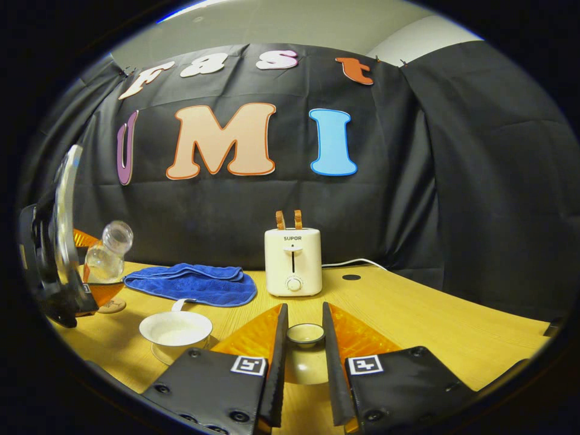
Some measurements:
camera distance the surface at (x=467, y=200) minus the wooden table at (x=415, y=320): 21.1 cm
direct distance the wooden table at (x=415, y=320)–the blue cloth at (x=192, y=284): 53.7 cm
the toaster at (x=293, y=261) z distance from camera: 44.0 cm
depth difference (the surface at (x=376, y=272) farther than the blue cloth at (x=192, y=284)): 15.1 cm
farthest of the surface at (x=177, y=142) and the surface at (x=306, y=302): The surface at (x=177, y=142)
depth at the surface at (x=440, y=250): 57.9 cm
closest between the surface at (x=283, y=186) and the surface at (x=316, y=302): The surface at (x=316, y=302)
distance between the surface at (x=316, y=302) and the toaster at (x=293, y=261): 12.3 cm
